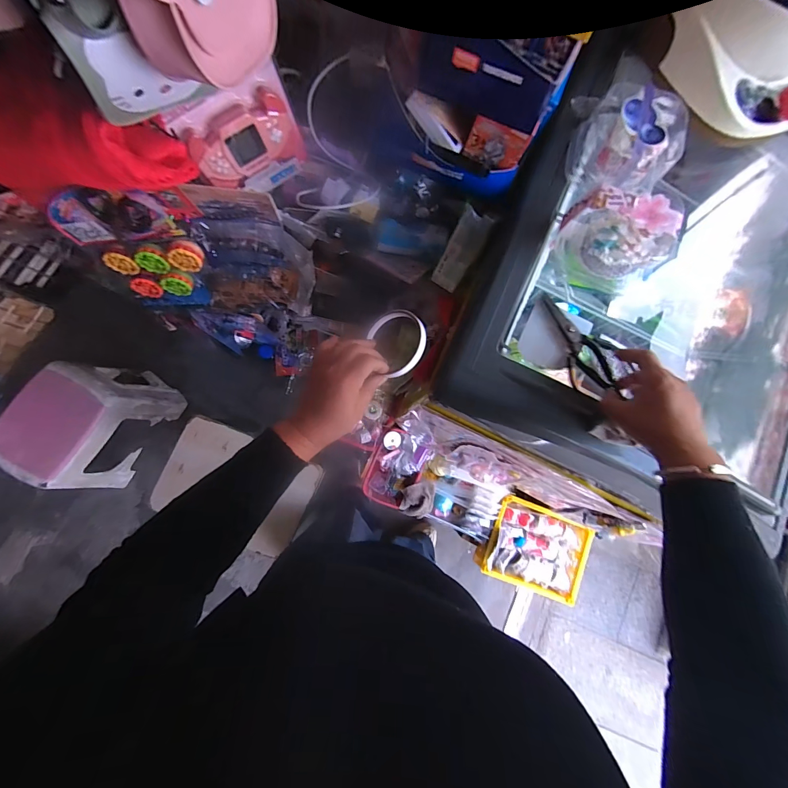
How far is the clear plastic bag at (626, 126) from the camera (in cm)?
47.5
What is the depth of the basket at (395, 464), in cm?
102.4
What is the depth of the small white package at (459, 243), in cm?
57.2
